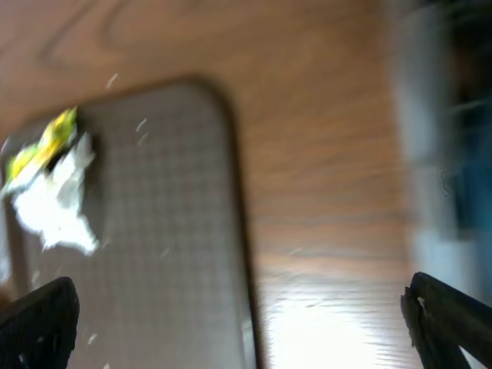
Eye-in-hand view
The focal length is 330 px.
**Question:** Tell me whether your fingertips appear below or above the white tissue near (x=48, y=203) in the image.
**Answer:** below

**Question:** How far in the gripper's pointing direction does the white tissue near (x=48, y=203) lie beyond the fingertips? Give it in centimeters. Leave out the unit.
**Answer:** 22.3

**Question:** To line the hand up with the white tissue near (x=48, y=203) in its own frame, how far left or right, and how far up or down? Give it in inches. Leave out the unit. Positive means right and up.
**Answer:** -7.5, -3.4

